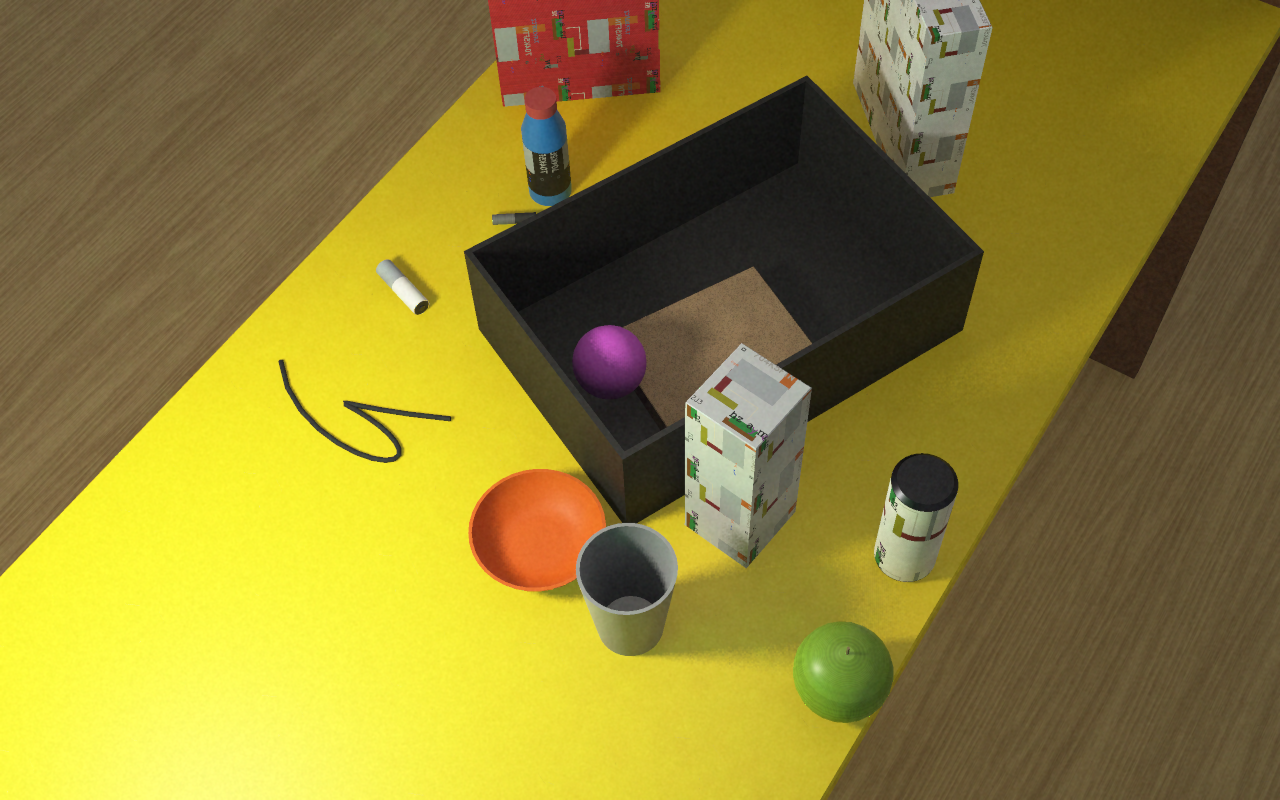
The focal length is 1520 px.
| the point at column 1166, row 376/the bottle @ column 545, row 148 farther from lens | The point at column 1166, row 376 |
| the battery @ column 402, row 287/the point at column 1238, row 467 farther from lens | The point at column 1238, row 467 |
| the point at column 657, row 757/the point at column 782, row 121 farther from lens | The point at column 782, row 121 |
| the point at column 857, row 12/the point at column 767, row 734 farther from lens | The point at column 857, row 12 |
| the point at column 797, row 732 z distance from camera | 123 cm |
| point-to-point distance the bottle @ column 545, row 148–the battery @ column 402, row 287 | 19 cm |
